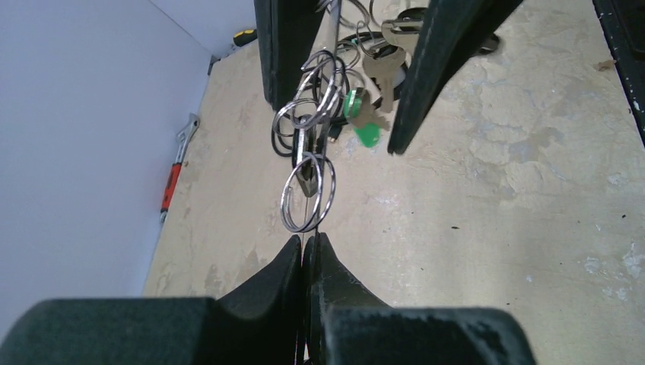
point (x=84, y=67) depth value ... 60.2 centimeters.
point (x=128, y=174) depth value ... 63.9 centimeters.
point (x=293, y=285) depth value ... 9.3 centimeters.
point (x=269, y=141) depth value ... 55.4 centimeters.
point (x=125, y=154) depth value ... 64.0 centimeters.
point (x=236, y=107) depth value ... 66.1 centimeters.
